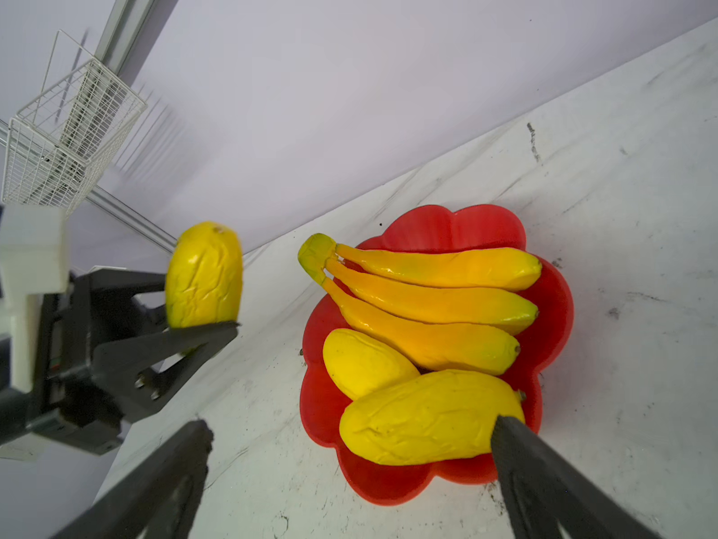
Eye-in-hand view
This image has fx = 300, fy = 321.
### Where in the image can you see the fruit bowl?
(458, 223)

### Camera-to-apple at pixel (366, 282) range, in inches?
I can't spot any apple.

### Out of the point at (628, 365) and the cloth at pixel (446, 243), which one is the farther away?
The camera can't see the cloth from here.

